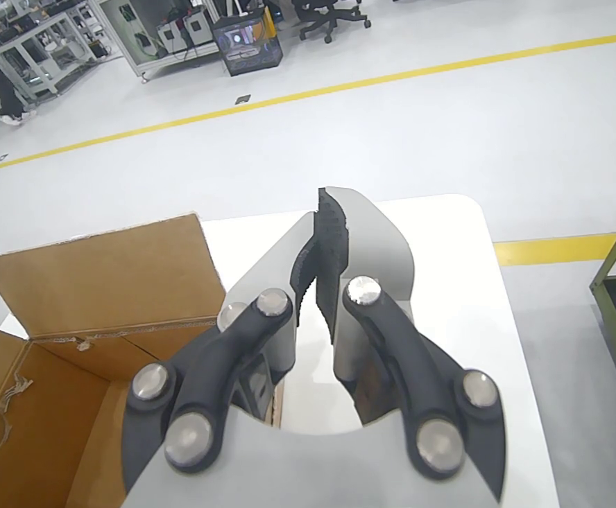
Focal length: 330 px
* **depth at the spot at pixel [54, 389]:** 0.47m
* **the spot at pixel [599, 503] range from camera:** 0.74m
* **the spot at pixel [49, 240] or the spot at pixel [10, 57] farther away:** the spot at pixel [10, 57]
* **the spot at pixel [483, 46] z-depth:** 2.04m
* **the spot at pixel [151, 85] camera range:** 3.26m
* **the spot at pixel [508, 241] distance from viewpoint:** 1.22m
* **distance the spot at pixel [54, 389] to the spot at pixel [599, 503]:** 1.14m
